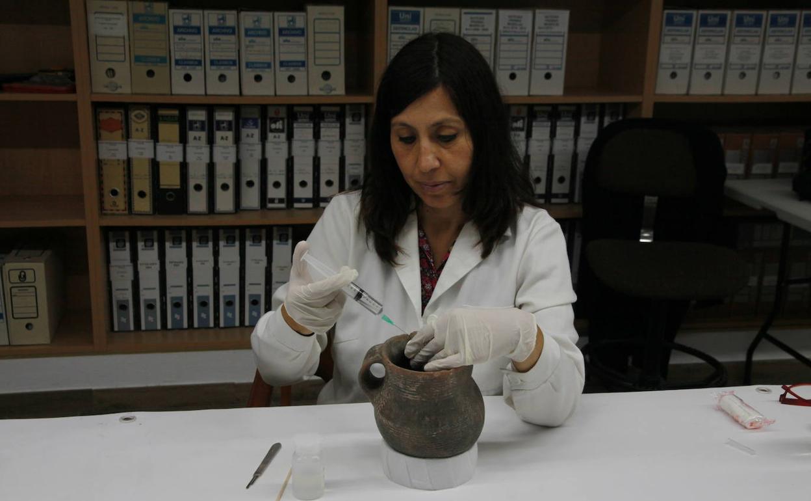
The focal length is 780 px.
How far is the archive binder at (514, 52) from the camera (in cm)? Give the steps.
Endpoints: (515, 9), (511, 96)
Real span: about 29.4 cm
Span in pixels = sqrt((515 - 511)^2 + (96 - 9)^2) = 87 px
Distance from the camera = focal length * real span / span in pixels = 780 * 29.4 / 87 = 263.6 cm
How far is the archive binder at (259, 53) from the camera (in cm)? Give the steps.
Endpoints: (256, 11), (258, 96)
Real span: about 27.4 cm
Span in pixels = sqrt((258 - 256)^2 + (96 - 11)^2) = 85 px
Distance from the camera = focal length * real span / span in pixels = 780 * 27.4 / 85 = 251.4 cm
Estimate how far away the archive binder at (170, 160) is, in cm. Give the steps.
Endpoints: (170, 107), (170, 214)
Real span: about 35.5 cm
Span in pixels = 214 - 107 = 107 px
Distance from the camera = focal length * real span / span in pixels = 780 * 35.5 / 107 = 258.8 cm
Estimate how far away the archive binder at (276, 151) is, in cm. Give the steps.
Endpoints: (276, 105), (276, 208)
Real span: about 34.8 cm
Span in pixels = 208 - 105 = 103 px
Distance from the camera = focal length * real span / span in pixels = 780 * 34.8 / 103 = 263.5 cm
